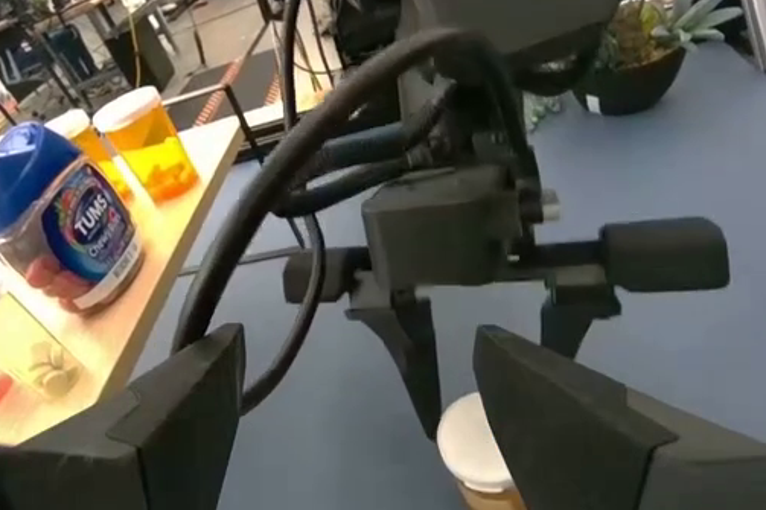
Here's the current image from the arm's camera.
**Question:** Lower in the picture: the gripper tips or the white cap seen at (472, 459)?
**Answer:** the white cap seen at (472, 459)

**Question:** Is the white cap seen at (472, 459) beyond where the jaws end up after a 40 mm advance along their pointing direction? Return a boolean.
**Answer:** true

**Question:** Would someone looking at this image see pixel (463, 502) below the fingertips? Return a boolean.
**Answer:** true

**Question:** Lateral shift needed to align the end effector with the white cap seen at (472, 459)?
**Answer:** right by 61 mm

